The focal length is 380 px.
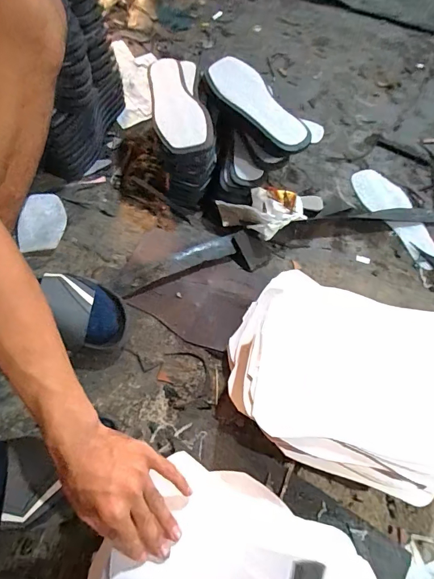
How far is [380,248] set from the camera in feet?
2.31

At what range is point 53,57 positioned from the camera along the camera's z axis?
0.32 m

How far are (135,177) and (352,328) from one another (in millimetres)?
505

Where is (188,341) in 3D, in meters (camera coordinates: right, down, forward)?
(-0.043, 0.078, 0.573)

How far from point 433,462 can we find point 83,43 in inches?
30.02

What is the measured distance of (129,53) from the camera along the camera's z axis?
3.084 feet

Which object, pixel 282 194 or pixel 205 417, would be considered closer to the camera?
pixel 205 417

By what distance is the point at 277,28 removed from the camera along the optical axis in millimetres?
964

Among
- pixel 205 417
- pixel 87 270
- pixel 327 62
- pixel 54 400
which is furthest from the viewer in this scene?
pixel 327 62

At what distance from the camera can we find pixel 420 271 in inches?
27.07

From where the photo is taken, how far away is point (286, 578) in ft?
1.36

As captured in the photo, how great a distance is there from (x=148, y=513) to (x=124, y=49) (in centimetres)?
103.6

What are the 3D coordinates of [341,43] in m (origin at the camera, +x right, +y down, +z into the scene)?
(0.312, -0.617, 0.904)

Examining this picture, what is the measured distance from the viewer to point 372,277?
0.69 m

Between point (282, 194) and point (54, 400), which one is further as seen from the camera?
point (282, 194)

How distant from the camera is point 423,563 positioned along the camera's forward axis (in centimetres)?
48.0

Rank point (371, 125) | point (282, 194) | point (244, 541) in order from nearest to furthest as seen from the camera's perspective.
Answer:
point (244, 541) < point (282, 194) < point (371, 125)

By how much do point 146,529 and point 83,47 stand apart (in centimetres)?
67.4

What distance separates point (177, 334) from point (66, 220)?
0.29 meters

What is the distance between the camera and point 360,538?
0.47 m

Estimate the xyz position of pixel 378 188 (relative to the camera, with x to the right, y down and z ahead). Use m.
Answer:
(0.331, -0.208, 0.755)

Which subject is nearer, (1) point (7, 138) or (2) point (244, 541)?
(1) point (7, 138)

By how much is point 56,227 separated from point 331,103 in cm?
65.8
